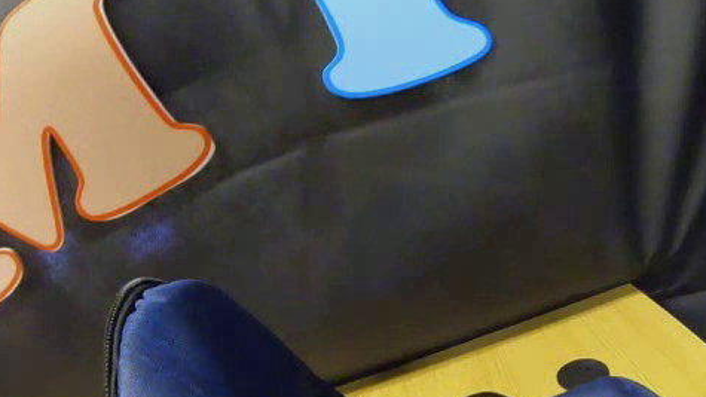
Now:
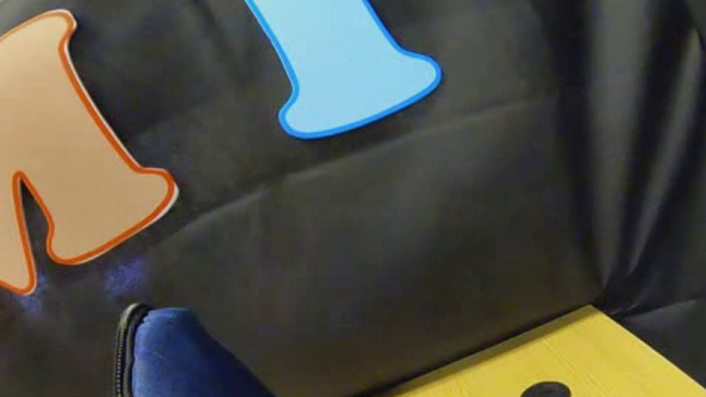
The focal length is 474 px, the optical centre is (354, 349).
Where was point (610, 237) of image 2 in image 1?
[654, 216]
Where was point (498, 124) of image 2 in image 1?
[547, 93]
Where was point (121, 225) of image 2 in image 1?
[154, 181]
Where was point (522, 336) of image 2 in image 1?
[561, 311]
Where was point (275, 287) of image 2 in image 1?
[312, 250]
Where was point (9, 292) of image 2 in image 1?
[35, 248]
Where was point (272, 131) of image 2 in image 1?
[315, 90]
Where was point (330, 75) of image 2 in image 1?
[377, 36]
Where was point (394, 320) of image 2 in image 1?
[432, 288]
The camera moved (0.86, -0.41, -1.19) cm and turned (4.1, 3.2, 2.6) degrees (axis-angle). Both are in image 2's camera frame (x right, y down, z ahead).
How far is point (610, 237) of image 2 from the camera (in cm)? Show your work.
Same point in image 1: (654, 216)
Lens distortion: too large to triangulate
Estimated depth ~ 46.4 cm
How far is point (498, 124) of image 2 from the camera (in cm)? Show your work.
Same point in image 1: (547, 93)
Lens distortion: too large to triangulate
Estimated depth ~ 38.7 cm
